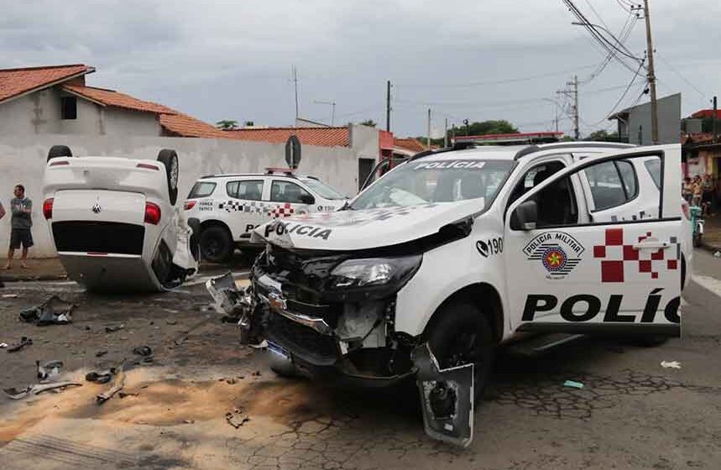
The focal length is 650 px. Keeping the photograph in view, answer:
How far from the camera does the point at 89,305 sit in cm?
869

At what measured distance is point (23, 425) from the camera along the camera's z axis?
4.58 m

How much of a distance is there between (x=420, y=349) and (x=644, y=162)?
3.45m

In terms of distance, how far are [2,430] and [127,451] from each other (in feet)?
3.51

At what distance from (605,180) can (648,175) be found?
0.50 meters

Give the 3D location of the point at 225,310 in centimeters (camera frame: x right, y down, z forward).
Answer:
(-119, 66, 568)

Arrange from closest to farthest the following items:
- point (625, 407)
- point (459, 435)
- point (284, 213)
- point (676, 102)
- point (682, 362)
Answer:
1. point (459, 435)
2. point (625, 407)
3. point (682, 362)
4. point (284, 213)
5. point (676, 102)

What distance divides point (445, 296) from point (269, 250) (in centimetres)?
146

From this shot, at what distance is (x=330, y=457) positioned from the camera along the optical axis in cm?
396

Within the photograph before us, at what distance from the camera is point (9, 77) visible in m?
24.2

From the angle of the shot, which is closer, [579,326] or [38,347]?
[579,326]

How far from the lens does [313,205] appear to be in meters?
12.8

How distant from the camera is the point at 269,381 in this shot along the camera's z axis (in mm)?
5426

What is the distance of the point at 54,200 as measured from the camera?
825 centimetres

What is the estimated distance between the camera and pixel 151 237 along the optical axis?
8.39 m

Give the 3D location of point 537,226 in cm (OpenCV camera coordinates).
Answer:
(135, -7, 495)

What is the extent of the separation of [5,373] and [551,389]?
15.6ft

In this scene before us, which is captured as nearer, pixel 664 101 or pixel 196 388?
pixel 196 388

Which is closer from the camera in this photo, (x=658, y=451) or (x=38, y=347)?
(x=658, y=451)

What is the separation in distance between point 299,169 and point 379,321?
17.8 m

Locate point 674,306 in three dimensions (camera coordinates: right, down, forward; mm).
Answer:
(2424, 554, 4992)

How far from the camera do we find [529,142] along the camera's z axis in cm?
693

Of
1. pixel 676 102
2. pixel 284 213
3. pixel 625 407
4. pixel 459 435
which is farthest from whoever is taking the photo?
pixel 676 102
